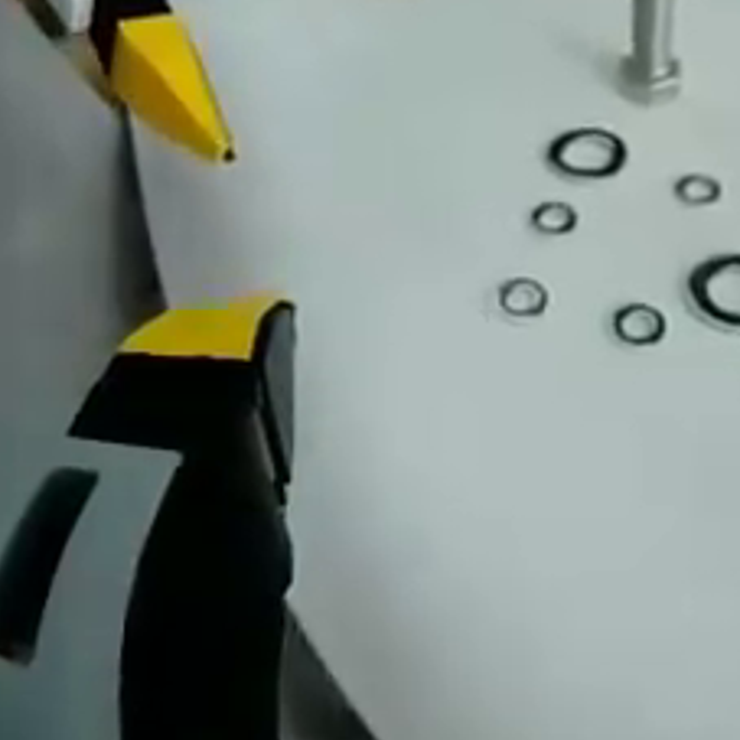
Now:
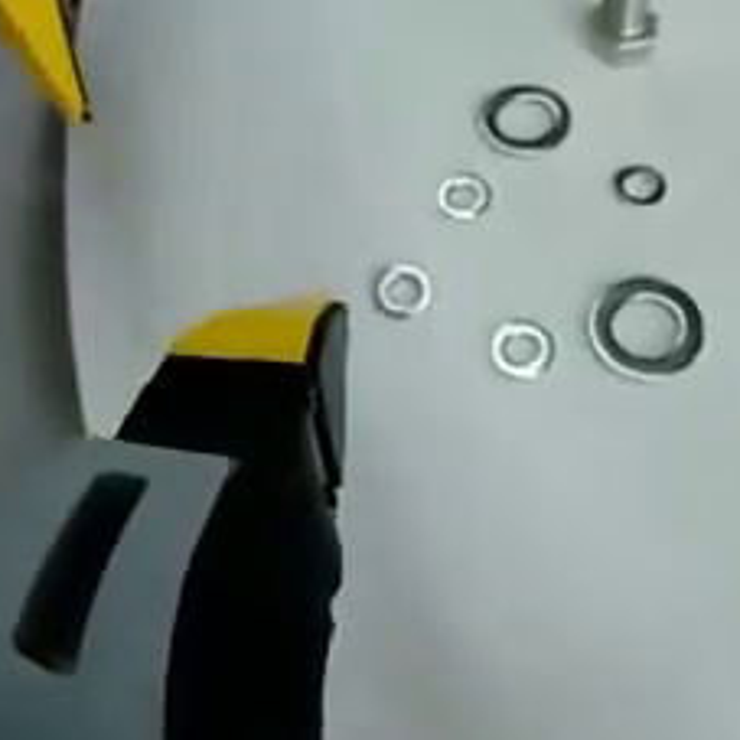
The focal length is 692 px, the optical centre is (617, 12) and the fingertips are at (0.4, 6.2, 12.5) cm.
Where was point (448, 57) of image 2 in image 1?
[507, 113]
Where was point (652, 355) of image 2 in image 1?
out of view
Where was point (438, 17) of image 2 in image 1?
[490, 83]
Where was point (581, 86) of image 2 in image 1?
[627, 123]
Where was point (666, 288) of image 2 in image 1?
out of view
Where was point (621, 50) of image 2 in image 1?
[653, 90]
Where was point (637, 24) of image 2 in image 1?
[664, 66]
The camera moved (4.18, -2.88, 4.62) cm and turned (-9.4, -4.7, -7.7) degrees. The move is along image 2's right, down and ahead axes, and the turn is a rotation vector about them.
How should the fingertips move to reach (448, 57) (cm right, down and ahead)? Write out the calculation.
In image 1: (507, 113)
Lens distortion: small
Without the rotation = (507, 113) rotated by (9.4, 4.7, 7.7) degrees = (561, -13)
Disparity in x = 561 - 448 = 113 px
Pixels from centre = 561 - 617 = -56 px
Depth = (focal length * move right - pixels from centre * move ahead) / disparity = (692 * 4.18 - (-56) * 4.62) / 113 = (2892.56 - (-258.72)) / 113 = 3151.28 / 113 = 27.9 cm
Right of the camera ~ -7.0 cm
Down from the camera ~ 1.8 cm
Offset = (right, down, depth) - fingertips = (-7.0, 1.8, 27.9) - (0.4, 6.2, 12.5) = (-7.4, -4.4, 15.4) cm
Would closing now pinch that exact spot? no
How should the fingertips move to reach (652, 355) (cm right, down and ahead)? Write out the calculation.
In image 1: out of view, so can't triangulate
Depth by eye ~ 18.7 cm
Right of the camera ~ 1.0 cm
Down from the camera ~ 10.2 cm
Offset = (right, down, depth) - fingertips = (1.0, 10.2, 18.7) - (0.4, 6.2, 12.5) = (0.6, 4.0, 6.2) cm
Would closing now pinch that exact spot? no
